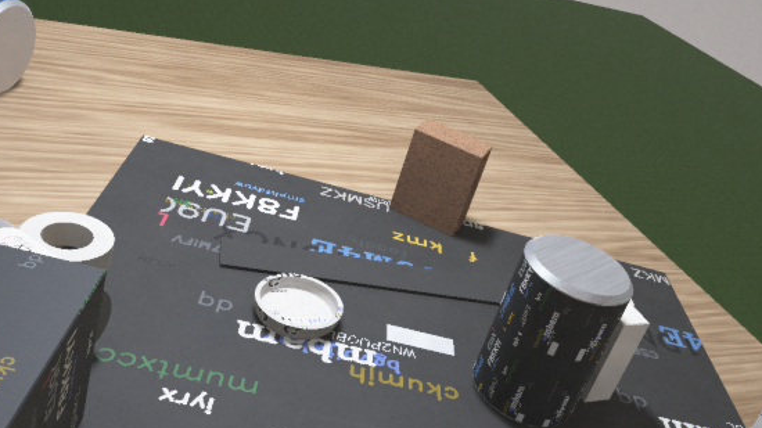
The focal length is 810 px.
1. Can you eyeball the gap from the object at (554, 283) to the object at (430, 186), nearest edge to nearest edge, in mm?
159mm
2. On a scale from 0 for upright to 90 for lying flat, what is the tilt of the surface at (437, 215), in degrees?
0°
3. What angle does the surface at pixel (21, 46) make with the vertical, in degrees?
0°
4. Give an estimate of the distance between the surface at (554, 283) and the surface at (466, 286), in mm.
175mm
